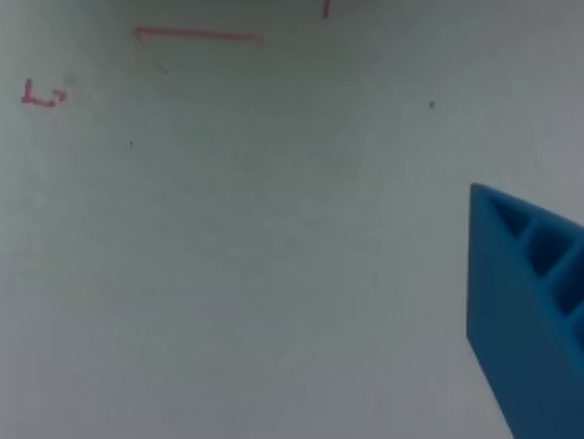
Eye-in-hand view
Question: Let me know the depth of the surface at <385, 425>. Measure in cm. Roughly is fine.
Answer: approximately 35cm

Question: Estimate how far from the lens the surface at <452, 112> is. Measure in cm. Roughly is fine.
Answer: approximately 32cm

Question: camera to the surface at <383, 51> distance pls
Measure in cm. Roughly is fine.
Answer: approximately 31cm

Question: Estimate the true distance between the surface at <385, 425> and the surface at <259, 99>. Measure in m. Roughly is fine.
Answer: approximately 0.10m

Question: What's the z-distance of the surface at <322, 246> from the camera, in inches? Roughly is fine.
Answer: approximately 13in

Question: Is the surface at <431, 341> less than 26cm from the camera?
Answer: no

